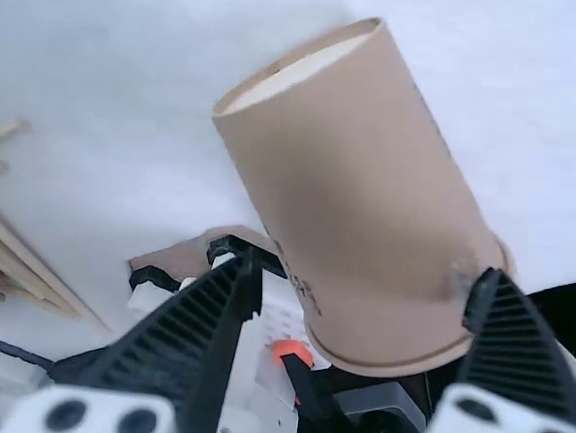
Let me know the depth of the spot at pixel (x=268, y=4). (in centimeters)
Its depth is about 13.4 centimeters.
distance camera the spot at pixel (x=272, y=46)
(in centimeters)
Estimated at 14.2 centimeters.
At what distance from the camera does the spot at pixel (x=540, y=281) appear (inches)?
Approximately 7.9 inches.
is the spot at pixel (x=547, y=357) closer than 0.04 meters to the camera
no
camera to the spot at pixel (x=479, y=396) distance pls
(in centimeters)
Around 7.9 centimeters.
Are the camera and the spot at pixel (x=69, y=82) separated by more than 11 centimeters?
yes
